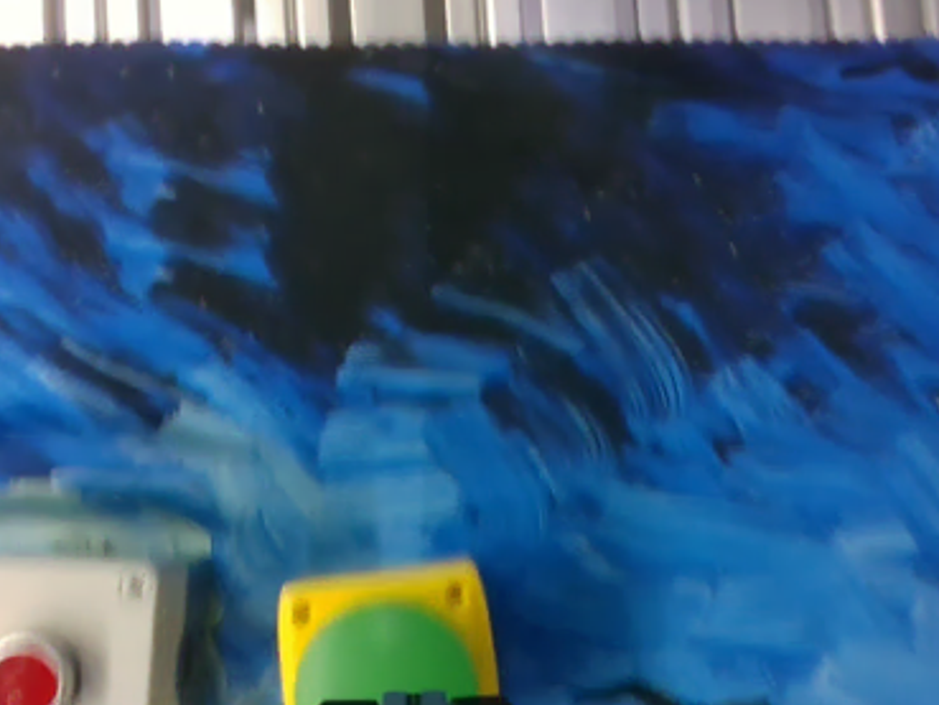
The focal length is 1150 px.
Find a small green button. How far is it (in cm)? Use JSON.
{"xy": [385, 650], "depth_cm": 35.9}
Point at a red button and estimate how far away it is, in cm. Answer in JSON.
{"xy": [24, 678], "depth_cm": 35.3}
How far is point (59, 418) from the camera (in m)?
0.453
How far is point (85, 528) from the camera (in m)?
0.449
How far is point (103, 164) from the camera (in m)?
0.462
